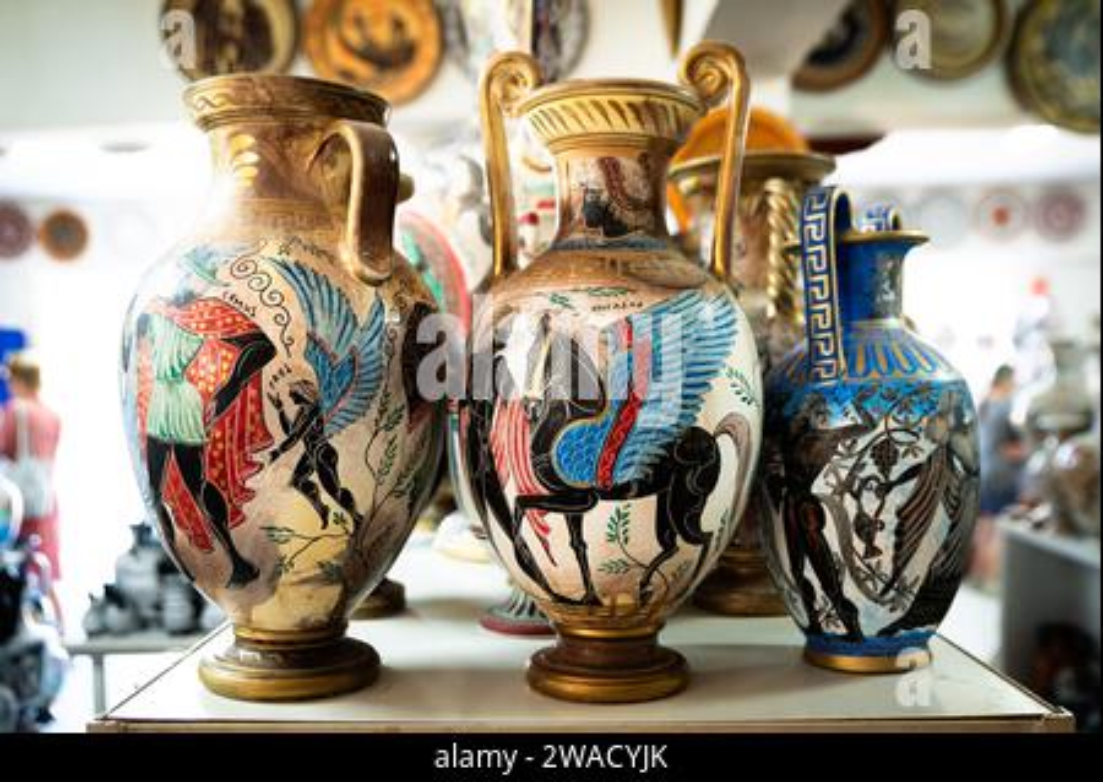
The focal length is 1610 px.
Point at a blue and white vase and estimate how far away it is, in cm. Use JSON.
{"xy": [864, 454], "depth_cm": 79.7}
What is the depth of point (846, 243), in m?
0.830
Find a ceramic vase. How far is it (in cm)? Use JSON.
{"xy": [609, 376], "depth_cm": 74.5}
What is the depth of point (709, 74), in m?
0.838
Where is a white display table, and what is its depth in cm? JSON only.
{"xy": [501, 694], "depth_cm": 80.1}
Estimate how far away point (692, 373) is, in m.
0.756
